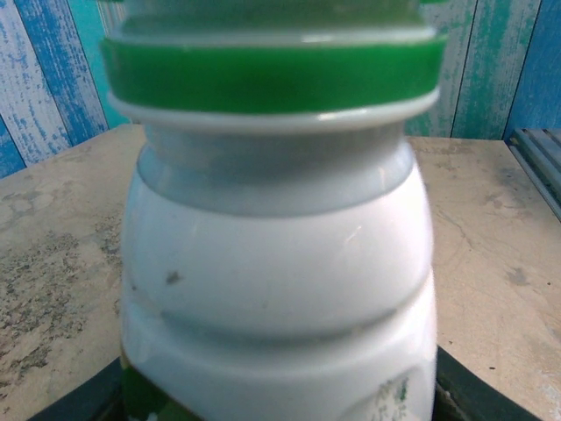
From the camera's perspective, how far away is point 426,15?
1.682 ft

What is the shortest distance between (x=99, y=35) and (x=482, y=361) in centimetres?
78.2

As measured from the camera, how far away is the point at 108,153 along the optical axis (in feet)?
1.862

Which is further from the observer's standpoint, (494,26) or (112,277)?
(494,26)

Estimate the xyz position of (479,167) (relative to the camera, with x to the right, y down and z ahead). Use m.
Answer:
(0.258, -0.057, 0.444)

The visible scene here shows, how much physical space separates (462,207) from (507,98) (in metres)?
0.306

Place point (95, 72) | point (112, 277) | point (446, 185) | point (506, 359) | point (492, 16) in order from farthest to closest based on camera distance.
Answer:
point (95, 72)
point (492, 16)
point (446, 185)
point (112, 277)
point (506, 359)

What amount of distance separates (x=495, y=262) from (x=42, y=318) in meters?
0.363

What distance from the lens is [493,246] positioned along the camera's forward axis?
11.94 inches

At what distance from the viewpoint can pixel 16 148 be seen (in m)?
0.527

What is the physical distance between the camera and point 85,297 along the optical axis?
0.900ft

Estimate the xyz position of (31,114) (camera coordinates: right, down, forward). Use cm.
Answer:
(-40.4, -15.5, 54.5)

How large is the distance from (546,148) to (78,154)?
2.372ft

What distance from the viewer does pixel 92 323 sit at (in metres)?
0.250

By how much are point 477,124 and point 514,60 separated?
106 millimetres

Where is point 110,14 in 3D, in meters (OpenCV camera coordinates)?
(-0.329, -0.378, 0.651)

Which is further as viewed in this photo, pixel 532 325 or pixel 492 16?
pixel 492 16

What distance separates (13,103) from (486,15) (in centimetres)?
72.1

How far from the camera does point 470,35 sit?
51.3 centimetres

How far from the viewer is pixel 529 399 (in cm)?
18.7

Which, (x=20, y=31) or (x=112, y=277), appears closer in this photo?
(x=112, y=277)

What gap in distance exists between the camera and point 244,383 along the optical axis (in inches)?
1.60

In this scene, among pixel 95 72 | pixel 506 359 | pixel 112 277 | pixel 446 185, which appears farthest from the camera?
pixel 95 72
